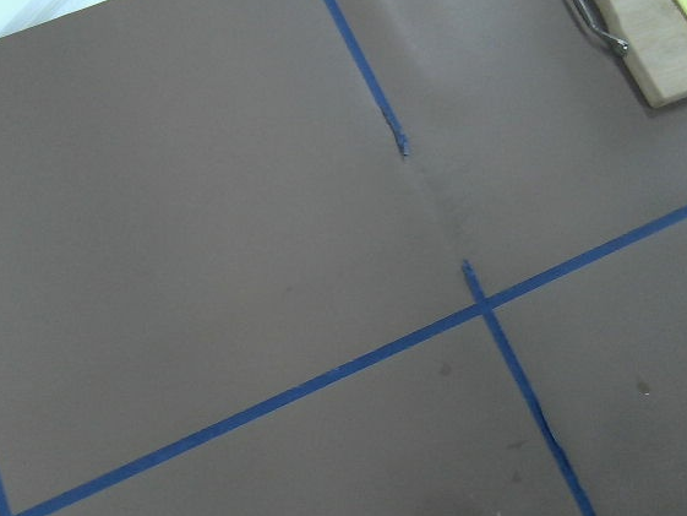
- How far away from the viewer does point (45, 189) sit (cm)?
- 47.7 cm.
- From where this photo was taken, how far away is point (641, 61) (cm)?
- 52.9 cm.
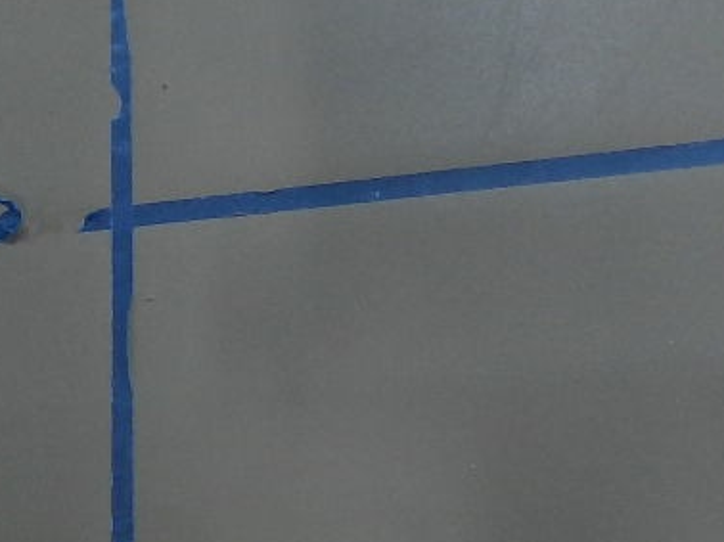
- How far away from the viewer does point (154, 261) sit (cm)?
- 38.6 cm.
- From where this photo was taken, how far away is point (435, 449) (cm)?
- 34.7 cm.
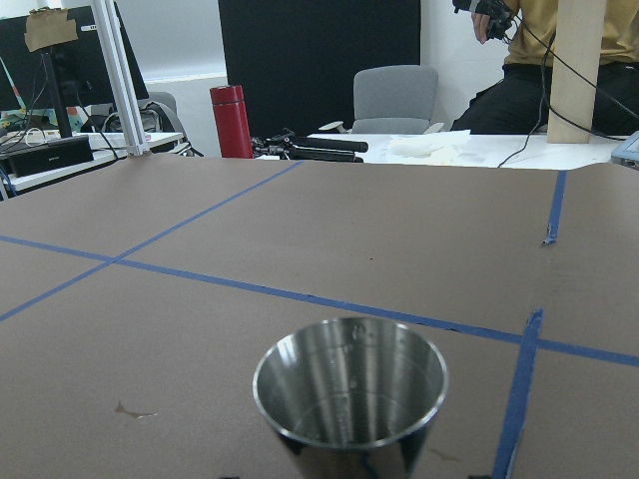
- How far away from the viewer does point (181, 284) sit (cm)?
- 42.3 cm.
- From where this photo was taken, how far away is point (205, 439) (cm)?
- 25.3 cm.
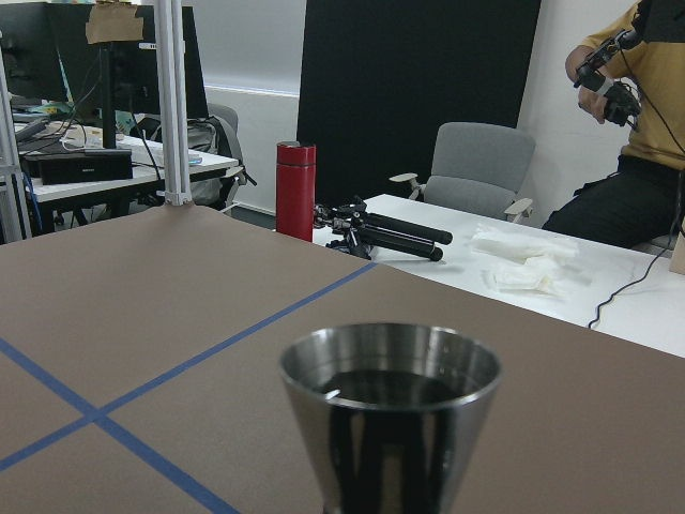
- How far away from the viewer does point (358, 75) sit (cm)?
- 253.2 cm.
- From where this photo was taken, how far away is point (566, 426) (cm)?
- 38.9 cm.
